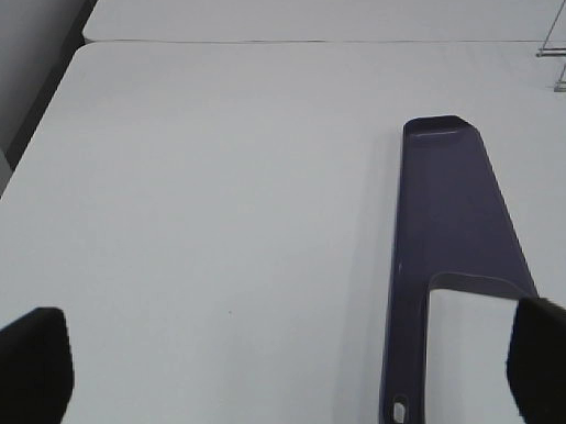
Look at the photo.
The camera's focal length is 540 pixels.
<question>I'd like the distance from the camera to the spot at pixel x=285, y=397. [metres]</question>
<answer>About 0.384 metres.</answer>
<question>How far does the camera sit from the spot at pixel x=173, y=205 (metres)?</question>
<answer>The spot at pixel x=173, y=205 sits about 0.510 metres away.</answer>
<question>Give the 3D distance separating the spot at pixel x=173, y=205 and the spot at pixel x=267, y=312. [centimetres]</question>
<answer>roughly 14.8 centimetres</answer>
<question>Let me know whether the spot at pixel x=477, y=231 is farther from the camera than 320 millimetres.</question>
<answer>Yep</answer>
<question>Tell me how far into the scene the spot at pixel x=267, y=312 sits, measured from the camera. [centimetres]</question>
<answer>Estimated at 43.0 centimetres.</answer>
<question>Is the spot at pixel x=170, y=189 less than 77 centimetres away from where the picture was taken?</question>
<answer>Yep</answer>
